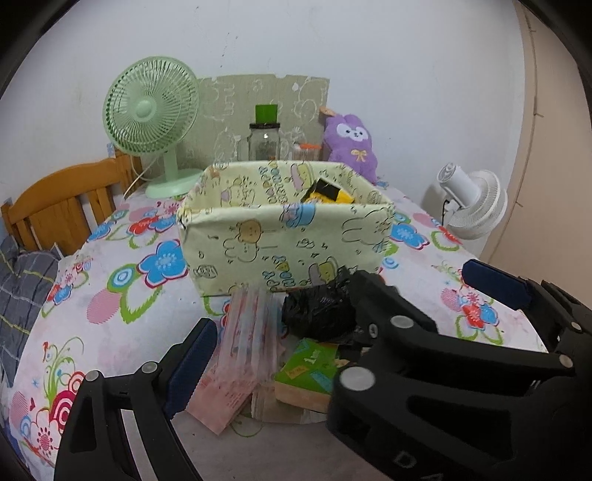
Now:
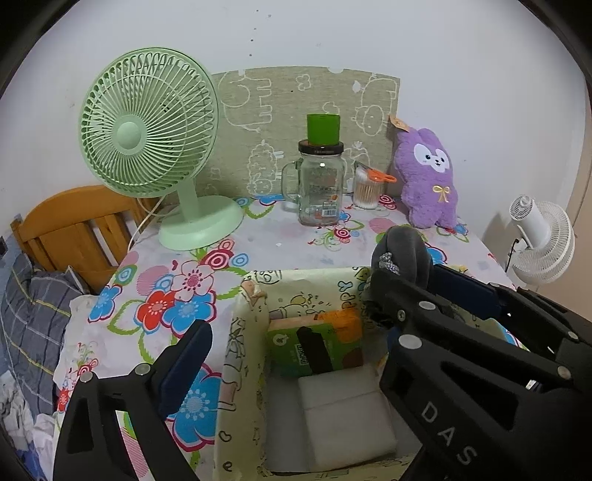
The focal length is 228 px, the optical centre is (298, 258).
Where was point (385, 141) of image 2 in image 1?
[318, 126]
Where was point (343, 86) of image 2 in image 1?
[285, 86]
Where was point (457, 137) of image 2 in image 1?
[380, 120]
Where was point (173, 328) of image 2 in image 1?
[156, 229]
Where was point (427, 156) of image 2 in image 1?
[347, 131]
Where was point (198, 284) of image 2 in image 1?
[176, 210]
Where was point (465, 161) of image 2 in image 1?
[390, 139]
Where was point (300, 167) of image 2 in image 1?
[250, 140]
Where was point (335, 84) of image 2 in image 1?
[279, 86]
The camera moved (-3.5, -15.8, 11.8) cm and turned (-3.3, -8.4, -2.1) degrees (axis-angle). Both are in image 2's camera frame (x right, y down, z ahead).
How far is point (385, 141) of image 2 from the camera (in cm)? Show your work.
Match in image 1: (318, 126)
Lens distortion: too large to triangulate
Depth ≈ 42.5 cm
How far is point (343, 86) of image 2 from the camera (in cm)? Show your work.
Match in image 1: (285, 86)
Lens distortion: too large to triangulate
Depth ≈ 34.7 cm
